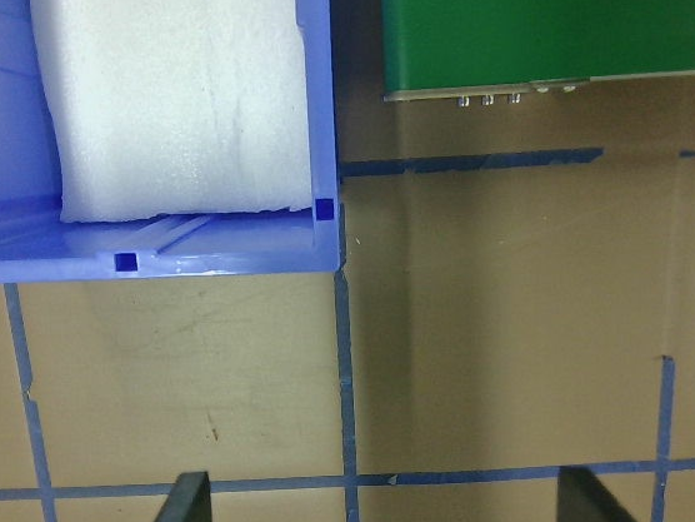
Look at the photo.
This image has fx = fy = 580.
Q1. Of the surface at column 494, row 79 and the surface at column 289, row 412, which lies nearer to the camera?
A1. The surface at column 494, row 79 is nearer the lens.

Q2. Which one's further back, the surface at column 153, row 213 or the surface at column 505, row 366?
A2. Probably the surface at column 505, row 366.

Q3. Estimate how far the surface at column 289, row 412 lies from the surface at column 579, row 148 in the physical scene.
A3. It comes to 281 mm.

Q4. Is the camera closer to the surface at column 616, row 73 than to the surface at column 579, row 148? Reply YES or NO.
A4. YES

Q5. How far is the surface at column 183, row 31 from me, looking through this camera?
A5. The depth is 353 mm.

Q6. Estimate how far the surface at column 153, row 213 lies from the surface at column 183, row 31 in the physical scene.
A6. Best guess: 113 mm.

